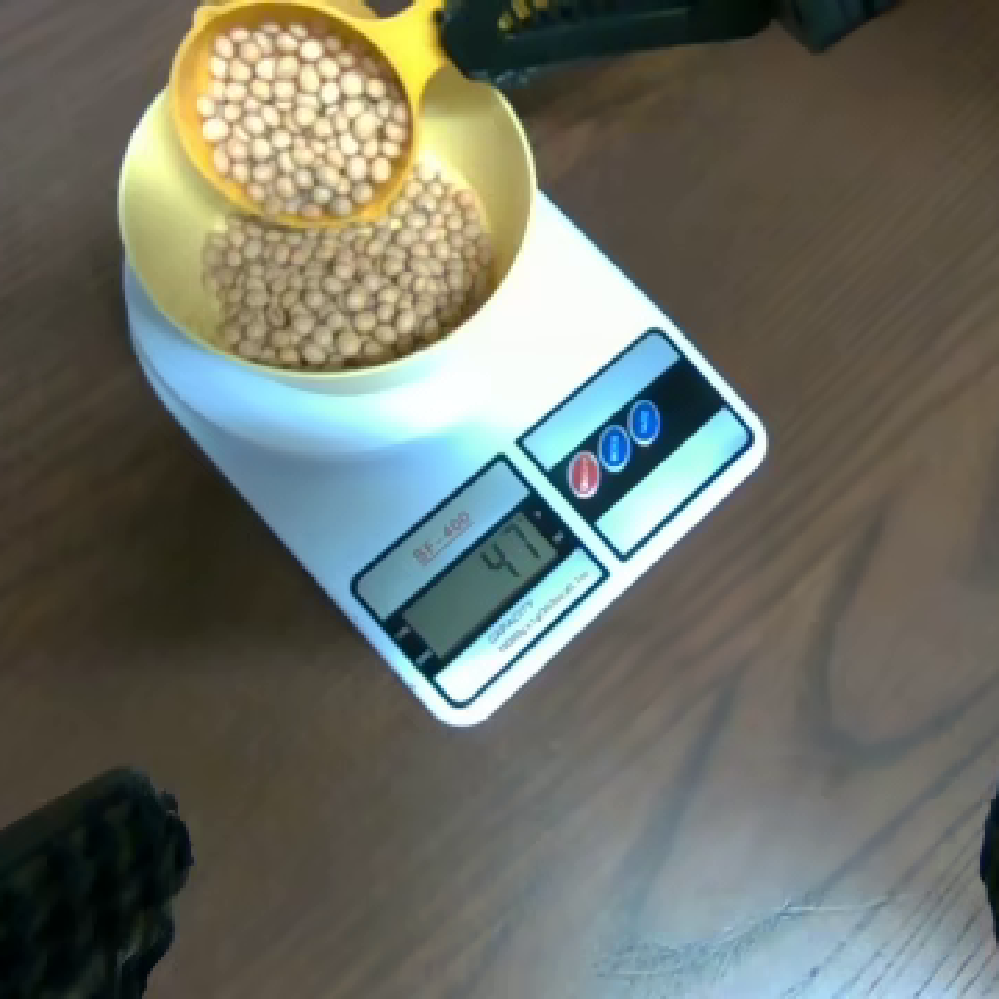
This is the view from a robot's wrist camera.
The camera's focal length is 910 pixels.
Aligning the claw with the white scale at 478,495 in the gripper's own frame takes 1.4 inches to the left and 2.3 inches down.
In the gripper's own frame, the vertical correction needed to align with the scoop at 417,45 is 3.0 inches up.
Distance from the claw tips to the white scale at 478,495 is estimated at 8.4 inches.
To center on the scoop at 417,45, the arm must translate left.
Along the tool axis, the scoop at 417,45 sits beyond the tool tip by 7.3 inches.
